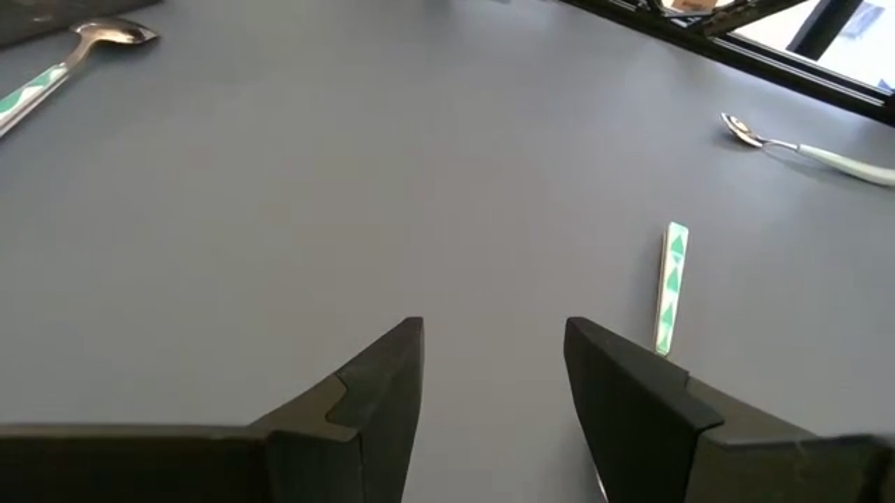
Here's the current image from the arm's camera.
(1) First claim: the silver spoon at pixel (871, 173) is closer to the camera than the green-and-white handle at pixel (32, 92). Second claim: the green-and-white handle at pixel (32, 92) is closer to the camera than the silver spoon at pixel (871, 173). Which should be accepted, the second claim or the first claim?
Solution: the second claim
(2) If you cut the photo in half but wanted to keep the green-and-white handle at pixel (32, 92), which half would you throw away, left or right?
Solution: right
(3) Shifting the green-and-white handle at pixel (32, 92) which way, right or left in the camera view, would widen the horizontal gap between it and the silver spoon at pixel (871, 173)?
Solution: left
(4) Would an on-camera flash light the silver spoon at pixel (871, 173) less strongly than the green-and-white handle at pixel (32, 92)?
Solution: yes
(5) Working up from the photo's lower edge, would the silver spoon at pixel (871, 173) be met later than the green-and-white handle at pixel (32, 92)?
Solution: no
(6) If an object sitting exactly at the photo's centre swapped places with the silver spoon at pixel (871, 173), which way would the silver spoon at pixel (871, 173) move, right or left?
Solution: left
